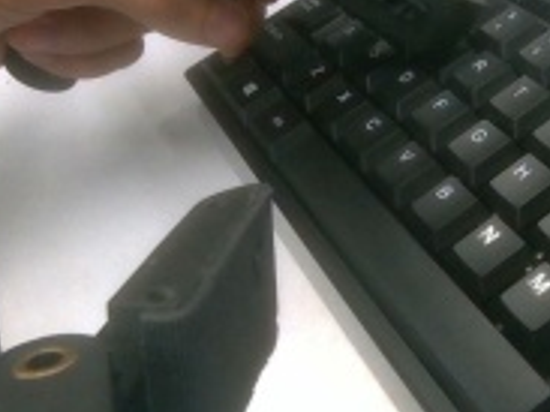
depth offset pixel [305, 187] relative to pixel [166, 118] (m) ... -0.079
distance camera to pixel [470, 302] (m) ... 0.148
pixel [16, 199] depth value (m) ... 0.277
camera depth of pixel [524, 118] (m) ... 0.172
